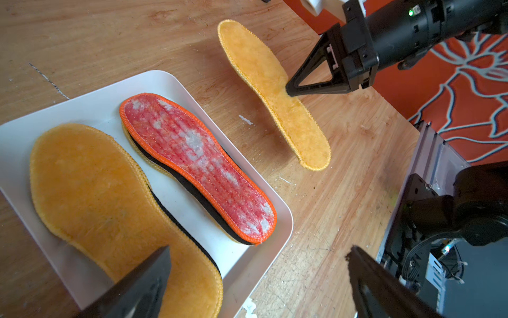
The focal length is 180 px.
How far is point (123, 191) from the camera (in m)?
0.174
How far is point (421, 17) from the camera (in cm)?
16.6
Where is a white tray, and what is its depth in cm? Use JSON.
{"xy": [244, 263], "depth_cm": 21.4}
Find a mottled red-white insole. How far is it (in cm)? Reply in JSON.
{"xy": [173, 136], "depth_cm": 22.3}
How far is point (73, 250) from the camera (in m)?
0.160
